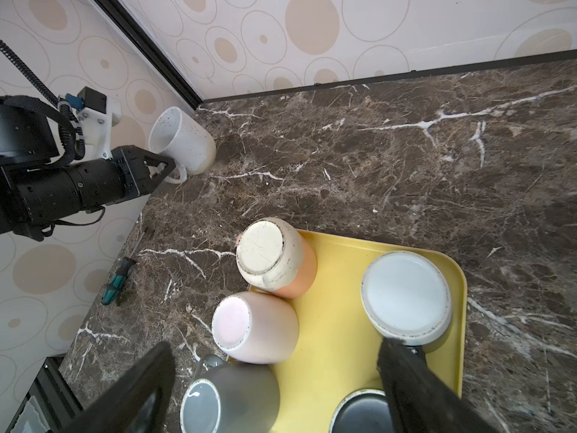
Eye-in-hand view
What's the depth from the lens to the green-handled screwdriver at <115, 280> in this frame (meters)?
0.511 meters
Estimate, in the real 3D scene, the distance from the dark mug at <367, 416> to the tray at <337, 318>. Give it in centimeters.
12.8 centimeters
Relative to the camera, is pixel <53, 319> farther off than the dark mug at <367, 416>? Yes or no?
yes
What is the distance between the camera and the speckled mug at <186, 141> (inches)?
15.2 inches
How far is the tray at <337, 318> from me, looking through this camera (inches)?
12.6 inches
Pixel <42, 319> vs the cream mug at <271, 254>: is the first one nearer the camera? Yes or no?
no
